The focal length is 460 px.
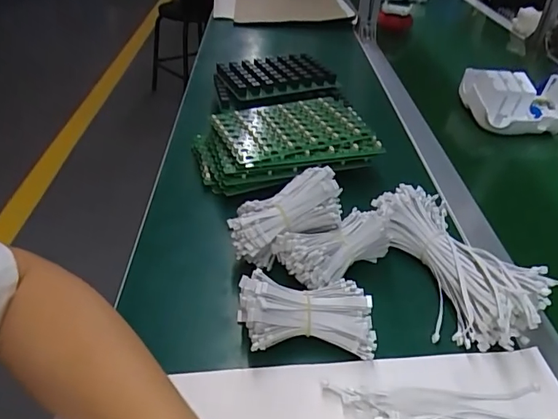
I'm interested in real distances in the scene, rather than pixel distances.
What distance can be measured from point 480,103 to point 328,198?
1.291ft

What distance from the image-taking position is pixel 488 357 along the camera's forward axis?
14.98 inches

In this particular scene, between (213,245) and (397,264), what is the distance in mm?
193

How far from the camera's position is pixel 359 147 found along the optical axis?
1.832ft

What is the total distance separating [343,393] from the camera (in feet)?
1.124

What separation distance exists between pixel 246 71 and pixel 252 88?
0.130 feet

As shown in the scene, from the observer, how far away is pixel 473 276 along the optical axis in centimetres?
39.8

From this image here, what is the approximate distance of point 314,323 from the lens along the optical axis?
1.217ft

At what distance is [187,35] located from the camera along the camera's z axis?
7.296 feet

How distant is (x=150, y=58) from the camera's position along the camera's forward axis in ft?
8.381

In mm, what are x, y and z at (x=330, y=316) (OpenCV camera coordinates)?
(42, 86, 370)

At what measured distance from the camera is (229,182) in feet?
1.723

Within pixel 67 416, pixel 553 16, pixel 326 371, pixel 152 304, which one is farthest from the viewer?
pixel 553 16

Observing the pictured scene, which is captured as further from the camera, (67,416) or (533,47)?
(533,47)

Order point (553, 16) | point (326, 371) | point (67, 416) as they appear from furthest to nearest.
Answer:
1. point (553, 16)
2. point (326, 371)
3. point (67, 416)

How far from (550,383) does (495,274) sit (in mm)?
92

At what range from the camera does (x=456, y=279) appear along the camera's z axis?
410mm

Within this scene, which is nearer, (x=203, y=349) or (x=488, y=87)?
(x=203, y=349)

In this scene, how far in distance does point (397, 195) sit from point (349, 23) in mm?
723

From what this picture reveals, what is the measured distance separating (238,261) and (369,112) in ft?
1.554

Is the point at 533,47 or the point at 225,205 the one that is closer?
the point at 225,205

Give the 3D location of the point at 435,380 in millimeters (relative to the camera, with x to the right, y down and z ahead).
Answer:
(121, 133, 355)

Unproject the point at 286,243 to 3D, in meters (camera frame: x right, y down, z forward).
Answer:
(0.006, 0.031, 0.417)
